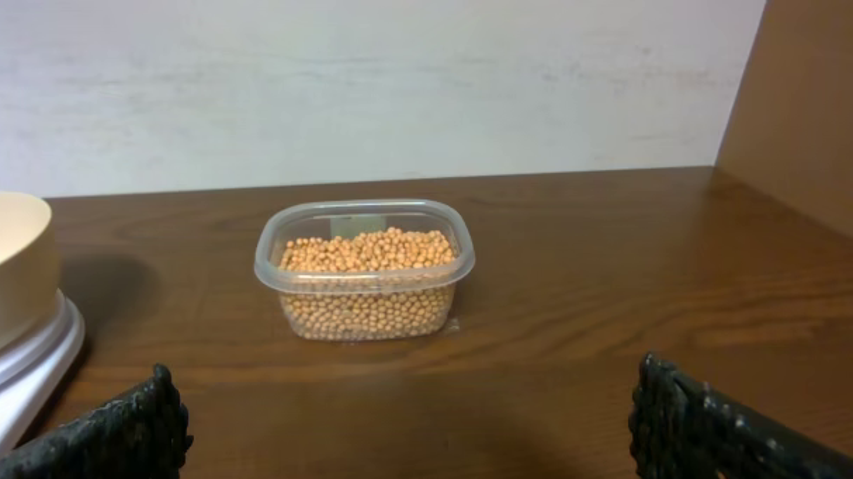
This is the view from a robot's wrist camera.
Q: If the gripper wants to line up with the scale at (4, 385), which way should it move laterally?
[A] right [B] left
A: B
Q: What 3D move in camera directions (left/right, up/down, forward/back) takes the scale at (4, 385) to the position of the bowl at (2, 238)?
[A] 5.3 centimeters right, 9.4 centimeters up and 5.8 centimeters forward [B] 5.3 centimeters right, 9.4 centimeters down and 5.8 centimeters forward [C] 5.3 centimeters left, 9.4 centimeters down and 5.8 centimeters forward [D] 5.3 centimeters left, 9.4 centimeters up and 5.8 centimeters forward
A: D
